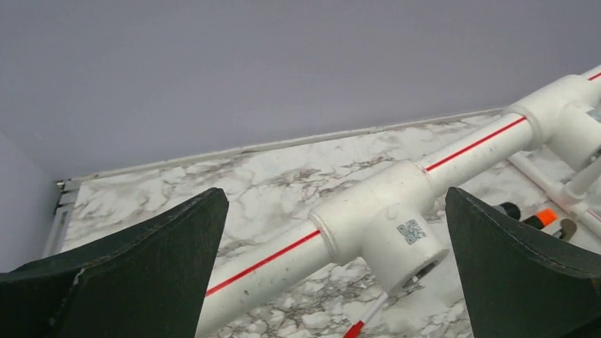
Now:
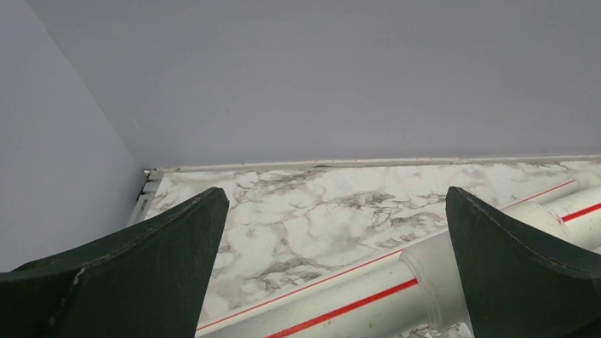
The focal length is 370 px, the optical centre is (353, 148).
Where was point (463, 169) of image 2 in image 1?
[379, 136]
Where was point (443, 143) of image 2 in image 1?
[358, 115]
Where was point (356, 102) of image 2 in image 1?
[271, 86]
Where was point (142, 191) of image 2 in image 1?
[59, 203]
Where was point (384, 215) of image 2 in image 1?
[312, 189]
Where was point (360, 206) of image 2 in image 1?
[289, 183]
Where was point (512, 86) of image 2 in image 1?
[411, 56]
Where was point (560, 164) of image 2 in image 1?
[461, 121]
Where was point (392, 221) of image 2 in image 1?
[320, 193]
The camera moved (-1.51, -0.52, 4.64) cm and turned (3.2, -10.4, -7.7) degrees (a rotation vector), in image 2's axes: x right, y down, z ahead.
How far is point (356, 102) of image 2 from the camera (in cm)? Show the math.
In image 1: (271, 86)
Lens distortion: small
Corrected for the turn = (271, 86) rotated by (-3.2, 10.4, 7.7) degrees = (347, 102)
Shift in x = 347 - 356 = -9 px, too small to triangulate
Depth ~ 61.0 cm
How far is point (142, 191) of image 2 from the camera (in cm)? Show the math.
In image 1: (59, 203)
Lens distortion: small
Corrected for the turn = (59, 203) rotated by (-3.2, 10.4, 7.7) degrees = (149, 185)
Shift in x = 149 - 142 = 7 px, too small to triangulate
Depth ~ 70.2 cm
